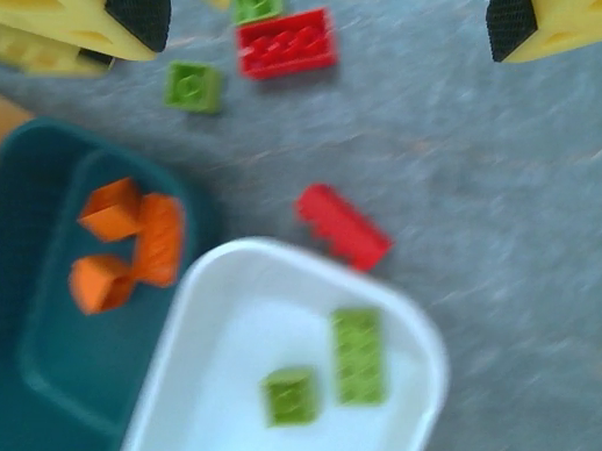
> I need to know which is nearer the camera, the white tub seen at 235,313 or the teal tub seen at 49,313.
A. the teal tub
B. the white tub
B
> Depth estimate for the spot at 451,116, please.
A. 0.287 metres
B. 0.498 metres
A
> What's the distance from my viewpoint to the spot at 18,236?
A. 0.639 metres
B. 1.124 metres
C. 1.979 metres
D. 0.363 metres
D
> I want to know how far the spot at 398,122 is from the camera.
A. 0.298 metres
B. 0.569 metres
A
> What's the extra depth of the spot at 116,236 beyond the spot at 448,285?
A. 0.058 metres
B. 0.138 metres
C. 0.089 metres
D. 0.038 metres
A
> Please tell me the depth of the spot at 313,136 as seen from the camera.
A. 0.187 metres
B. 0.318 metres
B
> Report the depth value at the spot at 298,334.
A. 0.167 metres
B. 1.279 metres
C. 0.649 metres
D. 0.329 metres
D
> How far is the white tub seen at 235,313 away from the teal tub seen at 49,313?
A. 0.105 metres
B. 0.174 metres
B
